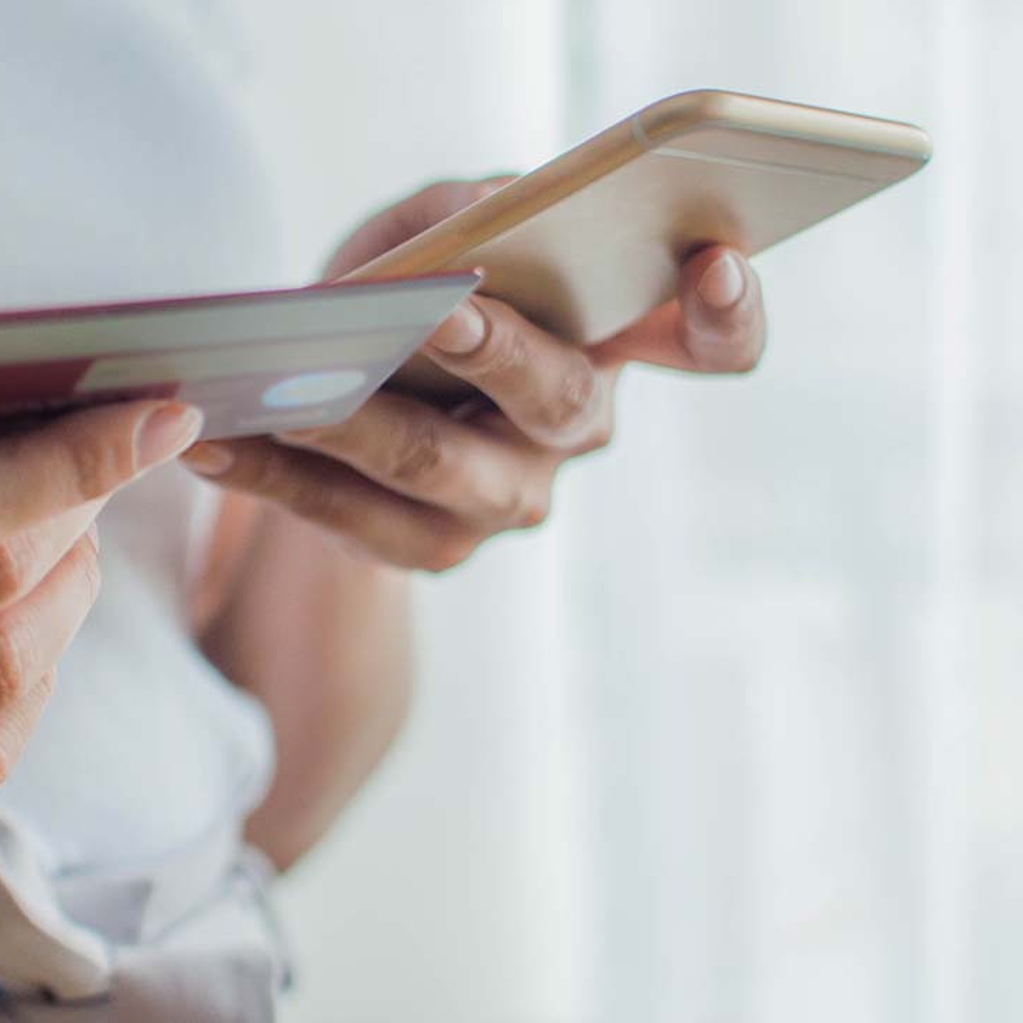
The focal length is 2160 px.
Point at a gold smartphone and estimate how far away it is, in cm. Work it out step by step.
Position in the image: (652, 209)
Opposite edges: (352, 276), (907, 125)
Span in the image = √((907 - 352)² + (276 - 125)²) = 575 px
Actual span ≈ 10.3 cm
Depth = focal length · actual span / span in the image = 2160 · 10.3 / 575 = 38.7 cm
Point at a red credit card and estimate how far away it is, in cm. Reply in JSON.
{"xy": [175, 359], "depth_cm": 31.4}
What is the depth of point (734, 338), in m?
0.428
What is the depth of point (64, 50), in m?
0.519
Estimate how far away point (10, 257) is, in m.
0.485
